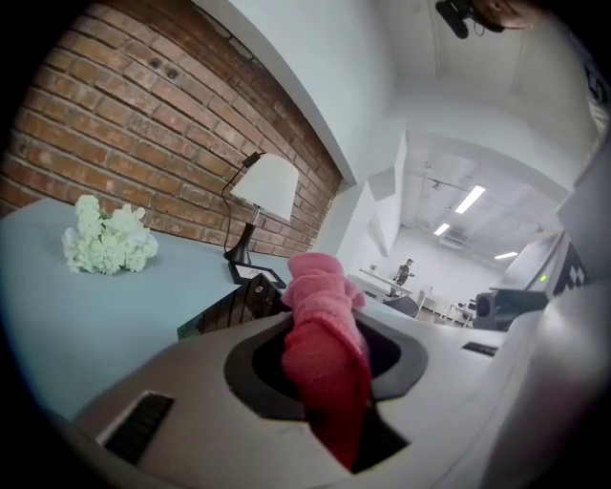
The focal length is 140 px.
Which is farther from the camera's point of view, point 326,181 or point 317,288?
point 326,181

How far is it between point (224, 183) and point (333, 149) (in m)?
0.579

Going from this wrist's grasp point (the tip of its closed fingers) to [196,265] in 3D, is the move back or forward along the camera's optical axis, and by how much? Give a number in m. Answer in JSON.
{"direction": "forward", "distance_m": 0.183}

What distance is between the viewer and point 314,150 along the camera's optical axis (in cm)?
71.4

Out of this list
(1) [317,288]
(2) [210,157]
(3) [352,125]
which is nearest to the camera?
(1) [317,288]

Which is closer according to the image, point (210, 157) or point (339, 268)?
point (339, 268)

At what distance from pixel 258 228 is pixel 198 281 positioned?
410 mm

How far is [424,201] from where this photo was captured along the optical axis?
3.212 metres

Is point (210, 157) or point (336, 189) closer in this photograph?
point (210, 157)

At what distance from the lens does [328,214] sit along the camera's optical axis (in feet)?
3.374

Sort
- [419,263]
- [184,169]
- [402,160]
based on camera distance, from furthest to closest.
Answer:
1. [419,263]
2. [402,160]
3. [184,169]

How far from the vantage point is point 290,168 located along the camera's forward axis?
1.383ft

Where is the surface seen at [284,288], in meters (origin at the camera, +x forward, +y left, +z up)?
(0.409, 0.081, -0.143)

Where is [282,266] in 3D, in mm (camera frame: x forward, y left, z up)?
(633, 136, -118)

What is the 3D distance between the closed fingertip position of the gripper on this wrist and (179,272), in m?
0.302

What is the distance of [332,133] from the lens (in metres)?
0.580

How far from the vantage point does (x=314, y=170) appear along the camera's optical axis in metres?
0.777

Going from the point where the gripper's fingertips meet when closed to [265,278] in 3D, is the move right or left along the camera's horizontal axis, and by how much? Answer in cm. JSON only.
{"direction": "left", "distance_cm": 6.3}

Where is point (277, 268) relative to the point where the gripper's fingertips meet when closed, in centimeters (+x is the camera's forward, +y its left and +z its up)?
(46.3, 15.1, -6.2)

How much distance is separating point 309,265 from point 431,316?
570.7 centimetres

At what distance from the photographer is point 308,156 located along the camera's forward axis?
0.702 meters

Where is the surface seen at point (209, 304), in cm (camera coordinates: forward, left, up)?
(20.3, 17.5, -10.8)

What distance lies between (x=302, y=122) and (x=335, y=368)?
2.697 feet

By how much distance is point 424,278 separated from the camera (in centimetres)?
407.3

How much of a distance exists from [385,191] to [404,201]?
133.33 inches

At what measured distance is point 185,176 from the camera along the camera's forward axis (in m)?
0.334

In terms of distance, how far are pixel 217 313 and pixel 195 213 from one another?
0.415 m
